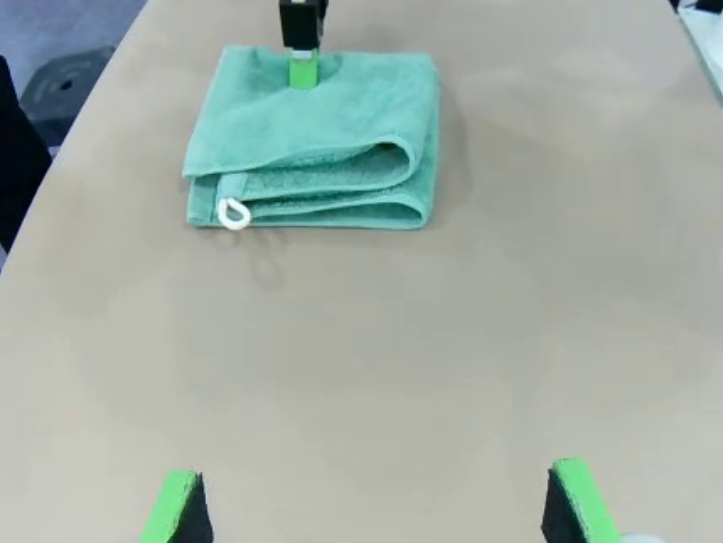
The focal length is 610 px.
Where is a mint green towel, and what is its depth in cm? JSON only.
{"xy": [337, 150], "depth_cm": 41.3}
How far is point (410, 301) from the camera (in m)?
0.390
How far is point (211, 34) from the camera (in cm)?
56.0
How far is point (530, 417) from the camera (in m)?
0.346
